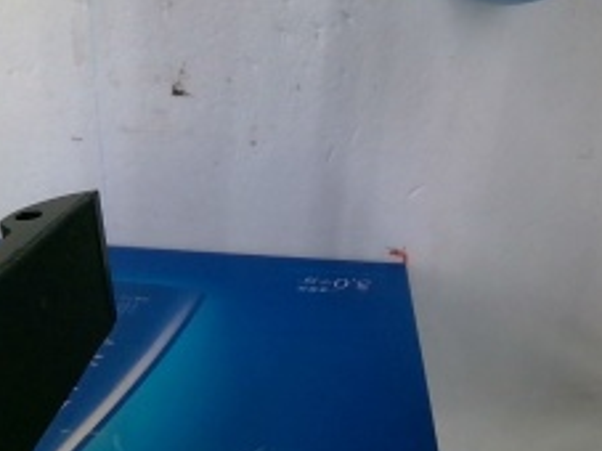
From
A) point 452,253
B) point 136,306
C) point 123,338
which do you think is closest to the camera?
point 123,338

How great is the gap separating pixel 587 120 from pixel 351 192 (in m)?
0.116

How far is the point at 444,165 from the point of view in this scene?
275 millimetres

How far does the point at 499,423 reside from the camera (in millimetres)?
321

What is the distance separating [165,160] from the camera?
0.941 feet

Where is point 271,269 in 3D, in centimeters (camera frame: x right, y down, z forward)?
(-1.4, 2.1, 28.1)

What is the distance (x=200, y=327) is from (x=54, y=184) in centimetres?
12.6

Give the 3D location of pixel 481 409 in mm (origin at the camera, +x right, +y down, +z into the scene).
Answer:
(101, 103, 319)

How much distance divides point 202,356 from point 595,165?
20.1 cm

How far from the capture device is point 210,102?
0.275 metres

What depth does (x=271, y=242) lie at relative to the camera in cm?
29.6

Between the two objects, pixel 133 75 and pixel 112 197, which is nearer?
pixel 133 75

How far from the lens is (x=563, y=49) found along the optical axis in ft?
0.826

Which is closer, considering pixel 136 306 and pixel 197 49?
pixel 136 306

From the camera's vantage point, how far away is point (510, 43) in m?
0.253

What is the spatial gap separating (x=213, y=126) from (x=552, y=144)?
0.534 ft

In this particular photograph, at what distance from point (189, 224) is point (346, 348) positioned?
11.8 centimetres

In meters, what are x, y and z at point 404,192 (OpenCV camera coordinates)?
(0.051, -0.016, 0.281)

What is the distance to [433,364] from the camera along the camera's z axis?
31.2 cm

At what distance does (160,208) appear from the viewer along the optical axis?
0.295 meters

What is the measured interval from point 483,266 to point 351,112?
4.08 inches

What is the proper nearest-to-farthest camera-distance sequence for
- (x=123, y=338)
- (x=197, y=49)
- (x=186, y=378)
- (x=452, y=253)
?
1. (x=186, y=378)
2. (x=123, y=338)
3. (x=197, y=49)
4. (x=452, y=253)
